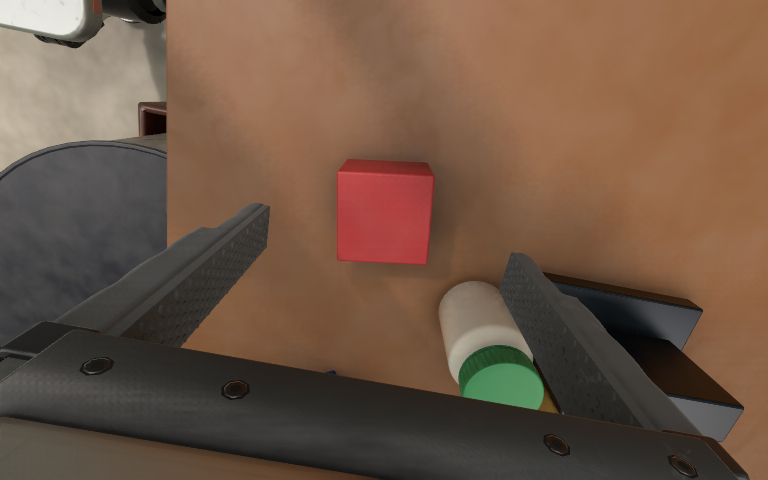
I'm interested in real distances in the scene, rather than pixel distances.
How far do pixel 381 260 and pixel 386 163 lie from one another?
2.66 inches

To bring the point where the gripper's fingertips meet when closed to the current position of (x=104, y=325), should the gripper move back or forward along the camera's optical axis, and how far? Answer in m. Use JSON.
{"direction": "back", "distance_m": 0.116}

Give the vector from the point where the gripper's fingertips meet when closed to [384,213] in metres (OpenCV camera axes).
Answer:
(-0.002, -0.022, 0.035)

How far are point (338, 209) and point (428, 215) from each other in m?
0.06

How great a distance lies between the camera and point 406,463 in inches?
2.40

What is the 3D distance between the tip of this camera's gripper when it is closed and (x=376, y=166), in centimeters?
7.1

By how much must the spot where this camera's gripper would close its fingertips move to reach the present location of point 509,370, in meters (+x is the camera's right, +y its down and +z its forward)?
(0.069, 0.069, 0.013)

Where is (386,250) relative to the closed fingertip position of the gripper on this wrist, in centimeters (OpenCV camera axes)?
(-0.1, 0.2, 4.3)

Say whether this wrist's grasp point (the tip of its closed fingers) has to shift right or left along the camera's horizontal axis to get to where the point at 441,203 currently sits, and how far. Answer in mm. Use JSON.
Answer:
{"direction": "right", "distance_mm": 41}

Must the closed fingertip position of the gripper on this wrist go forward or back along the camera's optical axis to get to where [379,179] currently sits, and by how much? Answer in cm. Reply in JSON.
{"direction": "forward", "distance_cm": 2.7}

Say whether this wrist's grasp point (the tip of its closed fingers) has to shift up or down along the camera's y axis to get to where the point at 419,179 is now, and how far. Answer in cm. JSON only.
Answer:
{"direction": "up", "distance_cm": 4.2}

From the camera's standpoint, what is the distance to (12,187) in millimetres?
536

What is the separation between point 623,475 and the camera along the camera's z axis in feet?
0.22

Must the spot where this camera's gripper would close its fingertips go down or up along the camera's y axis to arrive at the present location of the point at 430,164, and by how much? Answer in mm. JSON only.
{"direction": "up", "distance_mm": 60}

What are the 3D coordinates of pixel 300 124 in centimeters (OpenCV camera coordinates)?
(-5.9, -8.2, 27.4)

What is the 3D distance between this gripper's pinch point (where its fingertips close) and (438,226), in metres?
0.10

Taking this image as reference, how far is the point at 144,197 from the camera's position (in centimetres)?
53.7

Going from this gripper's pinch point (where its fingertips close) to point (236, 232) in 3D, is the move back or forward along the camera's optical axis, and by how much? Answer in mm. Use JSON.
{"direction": "back", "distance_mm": 48}

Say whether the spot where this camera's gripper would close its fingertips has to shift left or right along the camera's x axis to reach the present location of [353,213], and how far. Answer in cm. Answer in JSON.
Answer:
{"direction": "left", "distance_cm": 2.1}

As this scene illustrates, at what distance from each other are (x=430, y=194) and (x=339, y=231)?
62mm
